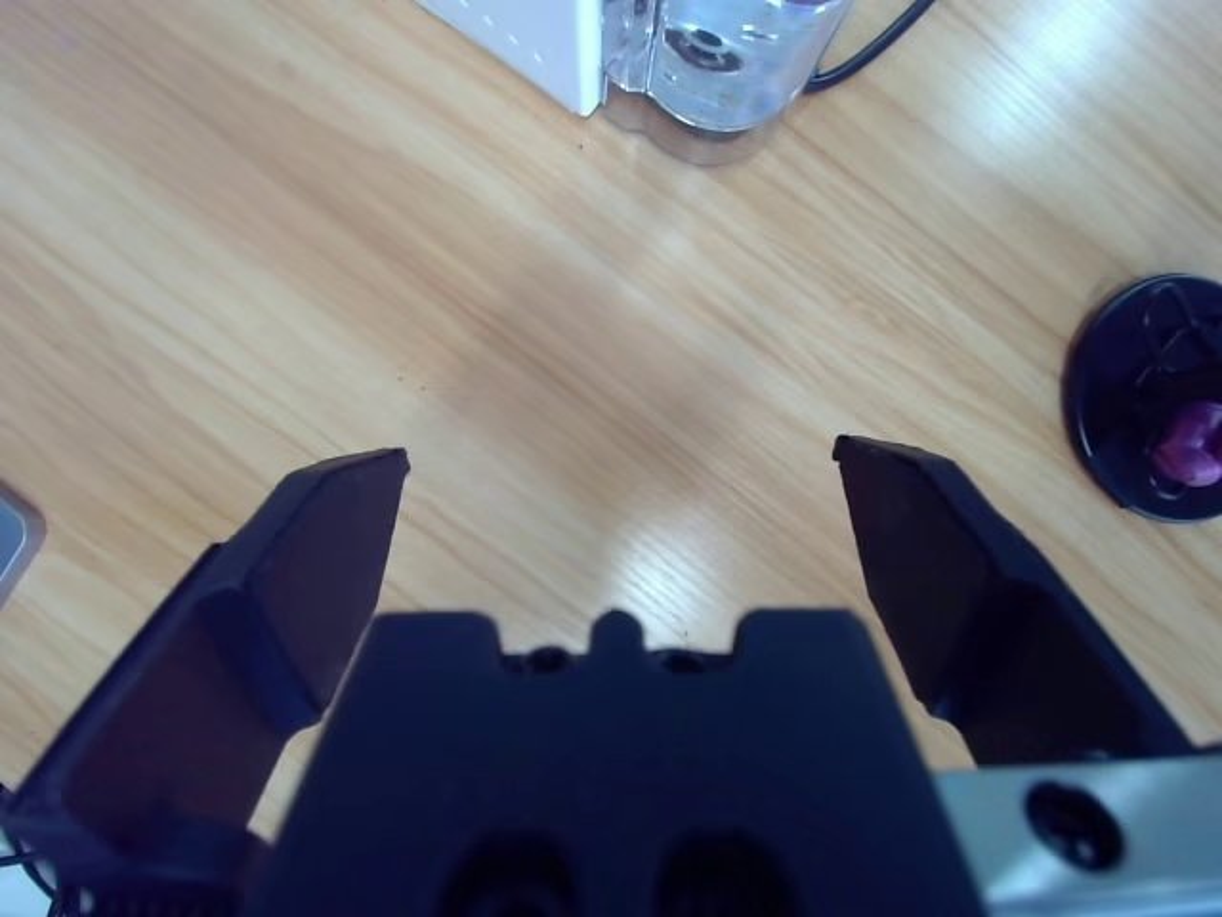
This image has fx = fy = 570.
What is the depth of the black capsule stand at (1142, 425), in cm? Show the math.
Actual size ≈ 10.2 cm
Endpoints: (1142, 281), (1142, 514)
Apparent size = 514 - 281 = 233 px
Depth = focal length · actual size / apparent size = 570 · 10.2 / 233 = 25.0 cm
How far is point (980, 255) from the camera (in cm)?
24.8
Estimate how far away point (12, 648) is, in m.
0.231
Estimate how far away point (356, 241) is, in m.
0.236
